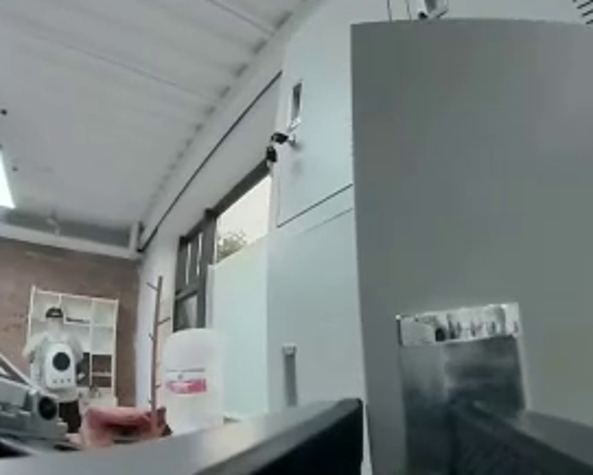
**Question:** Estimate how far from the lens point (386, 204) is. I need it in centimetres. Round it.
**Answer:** 11 cm

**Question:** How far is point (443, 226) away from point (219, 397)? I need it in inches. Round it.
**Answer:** 62 in

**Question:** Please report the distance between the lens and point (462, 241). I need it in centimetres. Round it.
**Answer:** 10 cm

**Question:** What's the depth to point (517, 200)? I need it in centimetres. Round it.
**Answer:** 9 cm

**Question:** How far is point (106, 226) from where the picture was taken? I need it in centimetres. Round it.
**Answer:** 440 cm

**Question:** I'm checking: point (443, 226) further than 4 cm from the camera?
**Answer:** Yes

